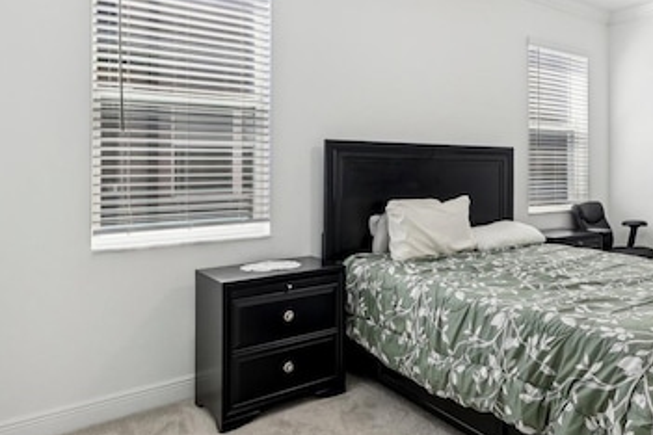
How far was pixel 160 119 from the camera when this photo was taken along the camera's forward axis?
298 centimetres

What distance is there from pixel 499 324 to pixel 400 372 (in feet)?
2.41

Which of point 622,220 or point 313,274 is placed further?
point 622,220

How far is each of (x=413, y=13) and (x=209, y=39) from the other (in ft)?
4.90

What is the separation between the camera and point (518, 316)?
6.56 ft

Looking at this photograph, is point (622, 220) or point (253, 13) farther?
point (622, 220)

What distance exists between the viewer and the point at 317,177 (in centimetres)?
342

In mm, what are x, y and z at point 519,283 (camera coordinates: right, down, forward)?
(930, 318, 2460)

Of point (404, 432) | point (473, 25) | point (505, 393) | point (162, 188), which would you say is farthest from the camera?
point (473, 25)

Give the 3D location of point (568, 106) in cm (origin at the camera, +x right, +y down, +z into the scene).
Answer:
(228, -105, 471)

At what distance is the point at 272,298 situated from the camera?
2.76 m

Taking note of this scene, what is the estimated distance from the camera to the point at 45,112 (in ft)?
8.98

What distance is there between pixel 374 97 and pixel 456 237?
1.12m

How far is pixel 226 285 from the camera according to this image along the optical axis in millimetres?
2643

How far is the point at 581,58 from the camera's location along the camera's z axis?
4741 millimetres

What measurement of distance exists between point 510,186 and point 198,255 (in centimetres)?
244

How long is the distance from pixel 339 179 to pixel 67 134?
1422mm

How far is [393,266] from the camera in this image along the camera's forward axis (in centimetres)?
294

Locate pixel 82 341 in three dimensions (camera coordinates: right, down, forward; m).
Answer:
(-1.12, 0.58, 2.86)

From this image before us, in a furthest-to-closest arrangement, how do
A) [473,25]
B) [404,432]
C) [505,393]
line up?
[473,25], [404,432], [505,393]

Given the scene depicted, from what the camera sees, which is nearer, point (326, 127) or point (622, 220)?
point (326, 127)

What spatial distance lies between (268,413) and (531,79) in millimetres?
3407

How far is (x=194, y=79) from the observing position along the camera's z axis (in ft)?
10.0
